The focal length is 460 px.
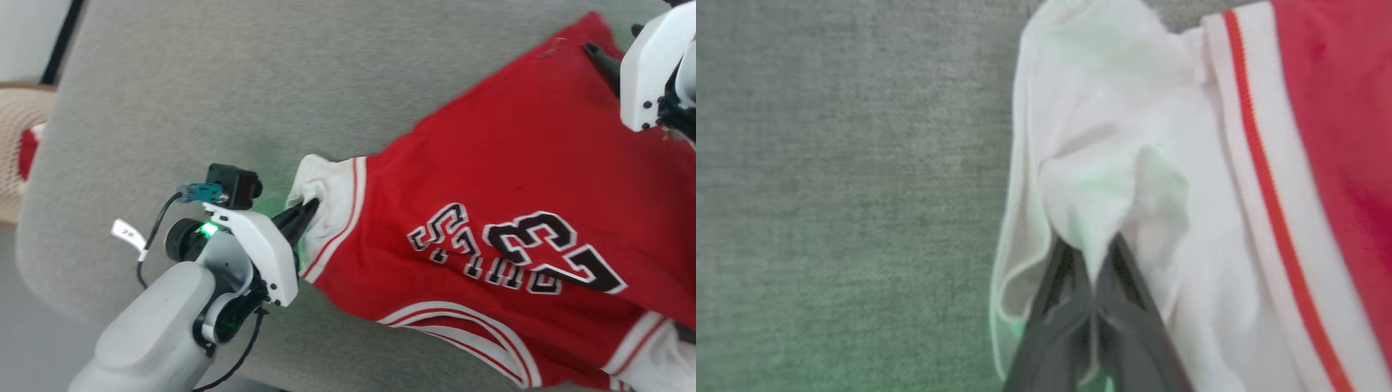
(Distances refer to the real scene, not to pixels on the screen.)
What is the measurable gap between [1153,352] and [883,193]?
2.37 inches

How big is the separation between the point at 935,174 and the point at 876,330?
32 millimetres

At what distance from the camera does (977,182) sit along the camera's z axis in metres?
0.098

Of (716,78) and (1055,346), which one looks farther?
(716,78)

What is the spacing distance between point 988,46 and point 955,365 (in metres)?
0.067

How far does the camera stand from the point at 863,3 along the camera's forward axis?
101mm

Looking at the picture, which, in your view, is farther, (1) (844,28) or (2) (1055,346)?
(1) (844,28)

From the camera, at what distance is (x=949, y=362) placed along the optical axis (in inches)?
3.67

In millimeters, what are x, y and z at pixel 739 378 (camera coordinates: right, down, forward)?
(-54, 33, 88)

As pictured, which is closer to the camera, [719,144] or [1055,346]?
[1055,346]

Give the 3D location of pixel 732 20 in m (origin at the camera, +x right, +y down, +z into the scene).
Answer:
(-0.063, -0.036, 0.096)

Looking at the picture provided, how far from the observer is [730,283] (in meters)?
0.089

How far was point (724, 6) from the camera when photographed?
0.317 feet

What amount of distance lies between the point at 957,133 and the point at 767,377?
0.185ft

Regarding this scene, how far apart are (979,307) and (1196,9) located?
0.087 metres

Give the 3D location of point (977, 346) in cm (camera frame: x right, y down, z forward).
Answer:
(-1.3, 3.0, 9.4)

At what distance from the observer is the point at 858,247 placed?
9.4 centimetres

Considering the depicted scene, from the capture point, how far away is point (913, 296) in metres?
0.094

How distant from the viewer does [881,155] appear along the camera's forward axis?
0.316ft

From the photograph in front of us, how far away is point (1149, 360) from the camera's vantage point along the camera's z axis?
0.066 m

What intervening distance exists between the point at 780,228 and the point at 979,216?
0.037 m
